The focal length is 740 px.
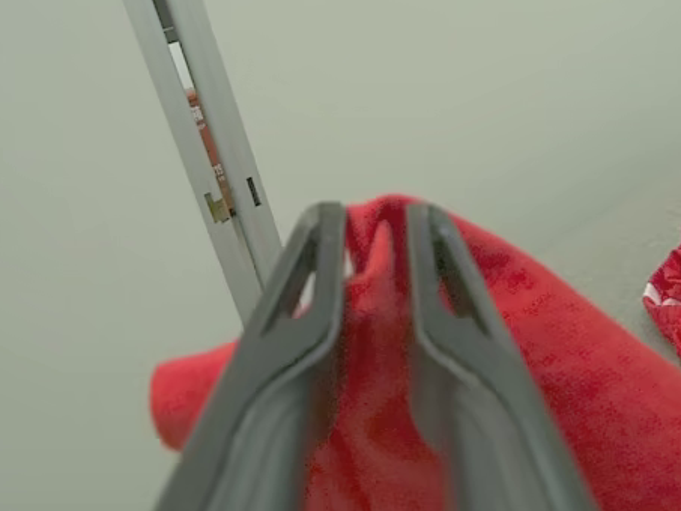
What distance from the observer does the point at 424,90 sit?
0.98m

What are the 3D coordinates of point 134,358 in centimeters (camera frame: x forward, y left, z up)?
(79.4, 21.6, -10.7)

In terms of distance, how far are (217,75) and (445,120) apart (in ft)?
1.11

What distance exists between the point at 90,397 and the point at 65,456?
0.06 meters

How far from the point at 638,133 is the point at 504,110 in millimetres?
326

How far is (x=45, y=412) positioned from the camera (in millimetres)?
750

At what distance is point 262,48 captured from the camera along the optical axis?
84.1 cm

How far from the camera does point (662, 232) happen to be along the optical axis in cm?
68.3

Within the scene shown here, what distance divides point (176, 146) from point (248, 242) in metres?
0.14

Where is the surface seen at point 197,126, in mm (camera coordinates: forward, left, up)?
(810, 157, 143)

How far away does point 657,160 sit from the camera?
50.29 inches

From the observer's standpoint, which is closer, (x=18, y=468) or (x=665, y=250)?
(x=665, y=250)

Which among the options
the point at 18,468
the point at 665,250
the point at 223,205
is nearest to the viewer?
the point at 665,250

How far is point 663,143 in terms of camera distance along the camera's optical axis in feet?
4.22

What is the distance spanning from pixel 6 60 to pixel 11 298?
0.752ft

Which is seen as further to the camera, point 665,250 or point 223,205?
point 223,205

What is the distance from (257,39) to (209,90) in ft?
0.28

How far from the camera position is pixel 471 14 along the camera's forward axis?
3.311 ft

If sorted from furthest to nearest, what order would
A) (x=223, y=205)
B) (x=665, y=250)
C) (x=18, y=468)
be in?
(x=223, y=205) > (x=18, y=468) > (x=665, y=250)

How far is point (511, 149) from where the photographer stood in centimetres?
107.7

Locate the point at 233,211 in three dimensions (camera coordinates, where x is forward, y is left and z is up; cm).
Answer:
(85.1, 12.1, 5.2)

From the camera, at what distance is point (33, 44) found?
0.71m
